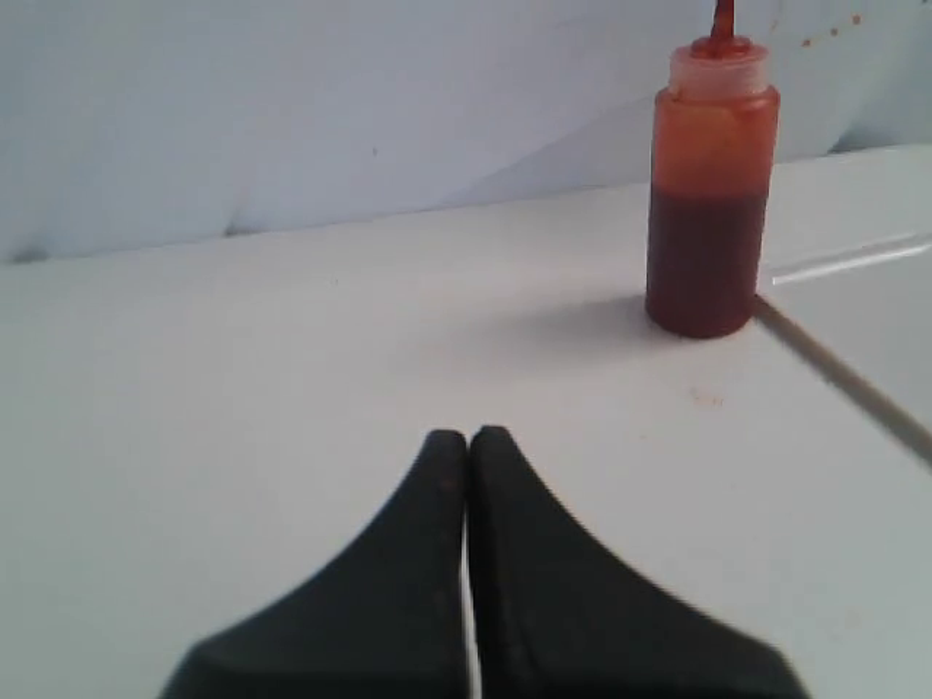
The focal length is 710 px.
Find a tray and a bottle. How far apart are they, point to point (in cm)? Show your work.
Tray: pixel (859, 312), depth: about 46.5 cm
Bottle: pixel (712, 191), depth: about 41.0 cm
Gap in the image plane: about 13.2 cm
Depth gap = 46.5 - 41.0 = 5.5 cm
Distance = sqrt(gap in the image plane^2 + depth gap^2) = sqrt(13.2^2 + 5.5^2) = 14.3 cm
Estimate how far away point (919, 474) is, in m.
0.351
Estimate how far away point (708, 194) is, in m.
0.412
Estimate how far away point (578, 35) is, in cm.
61.5
